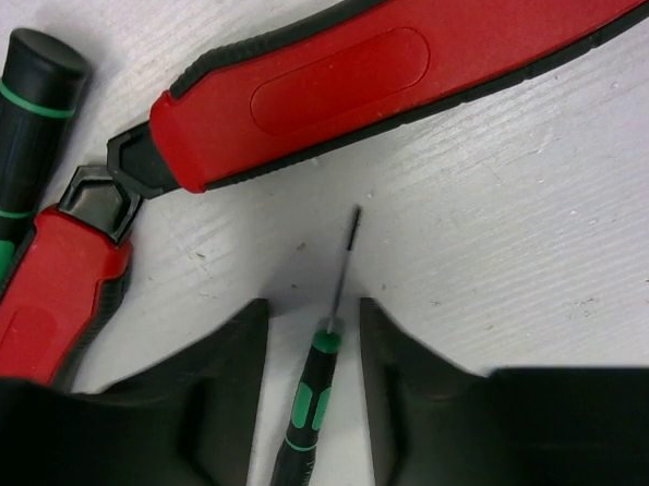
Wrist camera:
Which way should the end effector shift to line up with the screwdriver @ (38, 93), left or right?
Left.
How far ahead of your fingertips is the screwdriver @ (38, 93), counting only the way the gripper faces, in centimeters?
1.4cm.
